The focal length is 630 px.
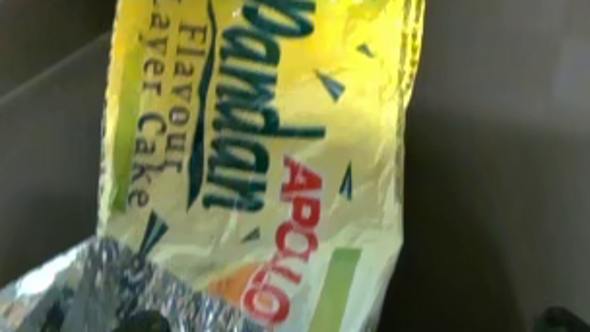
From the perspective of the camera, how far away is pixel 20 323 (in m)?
0.104

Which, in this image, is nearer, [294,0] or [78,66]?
[294,0]

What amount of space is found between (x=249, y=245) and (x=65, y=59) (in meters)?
0.060

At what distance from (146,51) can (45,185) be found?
37 millimetres

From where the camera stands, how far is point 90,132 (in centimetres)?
13.0

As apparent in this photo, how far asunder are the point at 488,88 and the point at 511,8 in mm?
16

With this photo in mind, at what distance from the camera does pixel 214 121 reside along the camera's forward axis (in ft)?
0.371

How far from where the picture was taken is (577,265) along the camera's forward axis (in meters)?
0.105

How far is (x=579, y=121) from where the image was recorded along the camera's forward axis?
0.109 m

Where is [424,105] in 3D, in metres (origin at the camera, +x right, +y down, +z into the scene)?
(0.024, -0.011, 0.116)

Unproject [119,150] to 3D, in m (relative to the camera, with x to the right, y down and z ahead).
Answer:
(-0.030, -0.003, 0.114)

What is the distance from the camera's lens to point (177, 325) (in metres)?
0.103

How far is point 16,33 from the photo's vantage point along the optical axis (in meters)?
0.138

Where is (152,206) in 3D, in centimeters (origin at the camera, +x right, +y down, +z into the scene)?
(-2.4, 0.7, 11.2)

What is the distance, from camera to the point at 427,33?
117mm

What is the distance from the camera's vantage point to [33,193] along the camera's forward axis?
132 millimetres

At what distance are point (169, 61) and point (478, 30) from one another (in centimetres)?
5.7

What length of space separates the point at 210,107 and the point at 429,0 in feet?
0.152

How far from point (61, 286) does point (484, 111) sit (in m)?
0.078

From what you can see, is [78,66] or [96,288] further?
[78,66]
